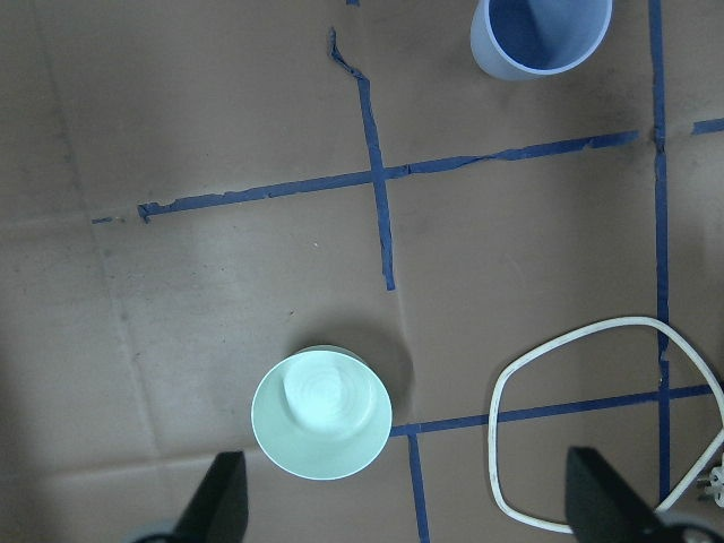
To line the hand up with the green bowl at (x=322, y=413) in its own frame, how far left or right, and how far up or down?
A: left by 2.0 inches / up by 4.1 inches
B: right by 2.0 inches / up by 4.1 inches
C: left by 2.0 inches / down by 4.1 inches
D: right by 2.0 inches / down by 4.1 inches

C: left by 2.0 inches / down by 4.1 inches

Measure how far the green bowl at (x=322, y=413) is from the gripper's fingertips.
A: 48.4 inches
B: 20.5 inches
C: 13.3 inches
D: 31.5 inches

C: 13.3 inches

